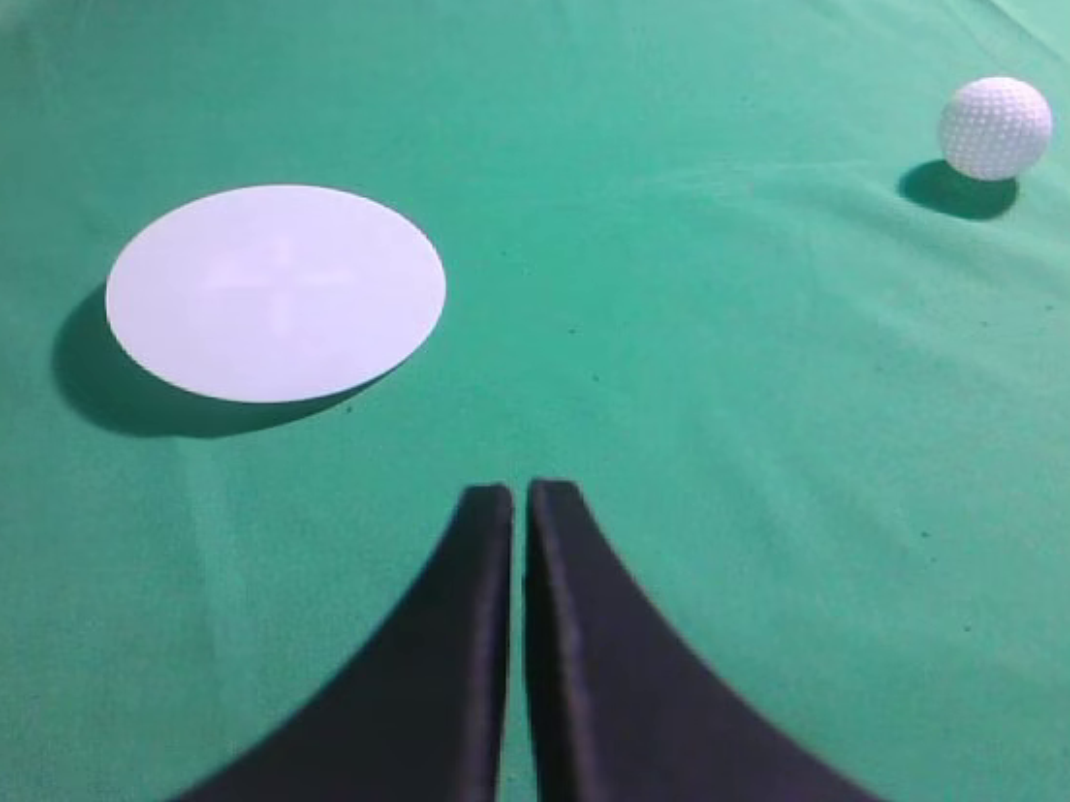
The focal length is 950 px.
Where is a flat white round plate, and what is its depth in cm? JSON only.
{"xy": [276, 291], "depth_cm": 33.9}
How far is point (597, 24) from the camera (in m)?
0.52
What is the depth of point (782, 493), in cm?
27.1
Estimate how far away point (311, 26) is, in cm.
53.4
